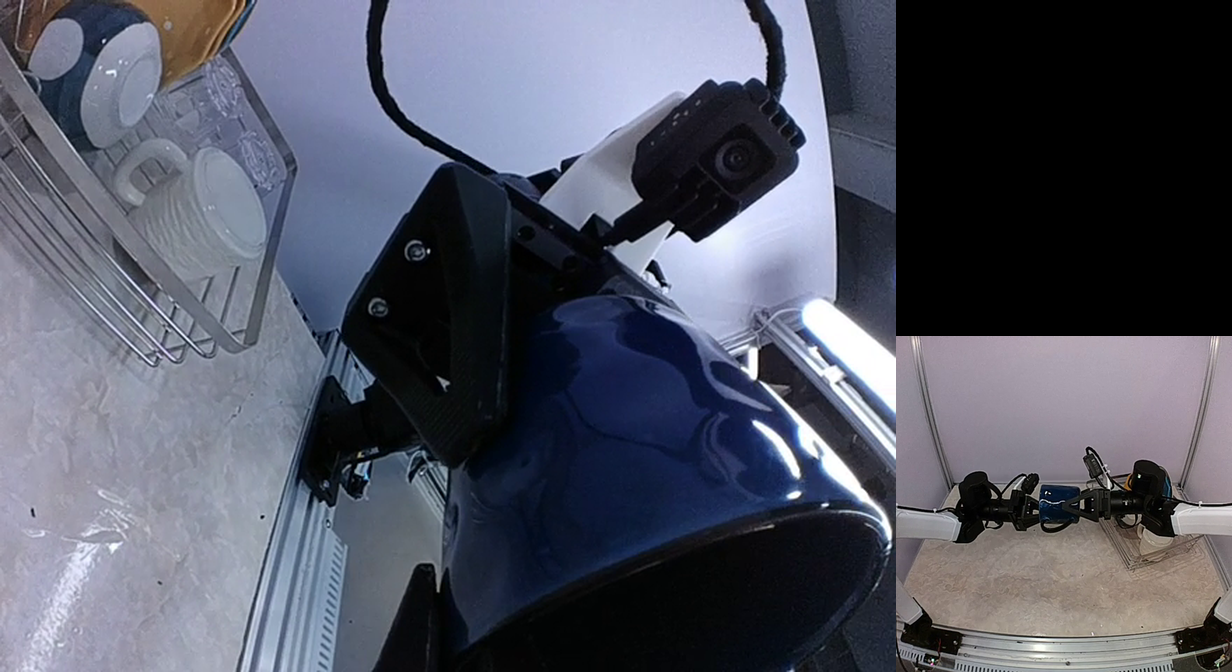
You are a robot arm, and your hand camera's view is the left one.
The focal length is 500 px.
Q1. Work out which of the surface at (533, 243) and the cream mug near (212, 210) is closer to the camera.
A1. the surface at (533, 243)

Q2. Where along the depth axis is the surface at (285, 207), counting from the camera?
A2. 18.1 in

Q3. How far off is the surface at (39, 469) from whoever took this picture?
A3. 8.6 in

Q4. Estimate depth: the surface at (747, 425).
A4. 2.6 in

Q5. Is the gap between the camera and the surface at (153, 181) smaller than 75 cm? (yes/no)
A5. yes

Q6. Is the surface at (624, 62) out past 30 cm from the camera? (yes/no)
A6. yes

